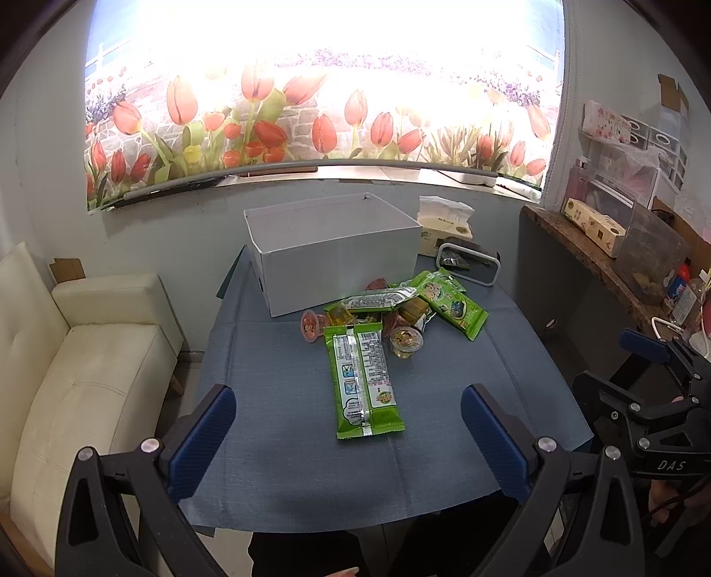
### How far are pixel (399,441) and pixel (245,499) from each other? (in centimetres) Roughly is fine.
roughly 19 centimetres

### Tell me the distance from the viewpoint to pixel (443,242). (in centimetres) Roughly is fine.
roughly 55 centimetres

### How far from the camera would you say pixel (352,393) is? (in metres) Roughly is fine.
roughly 0.31 metres

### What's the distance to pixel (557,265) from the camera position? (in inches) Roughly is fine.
roughly 36 inches

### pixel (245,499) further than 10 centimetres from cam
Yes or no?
yes

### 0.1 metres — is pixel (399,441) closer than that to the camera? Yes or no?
no

